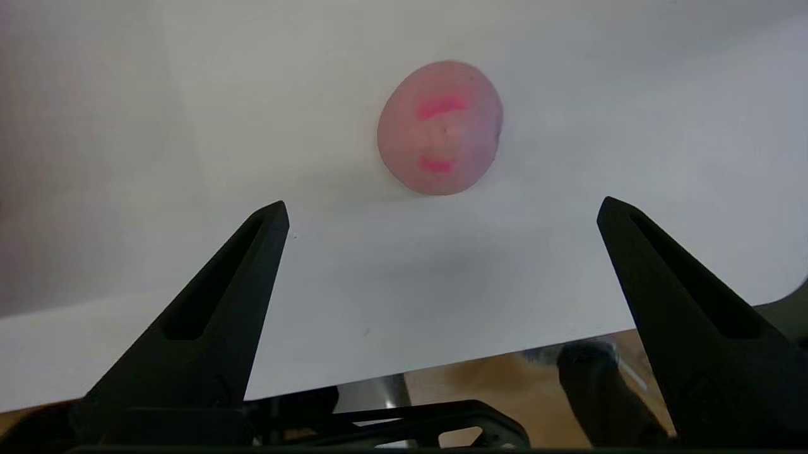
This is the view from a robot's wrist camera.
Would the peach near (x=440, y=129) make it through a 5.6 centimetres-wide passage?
No

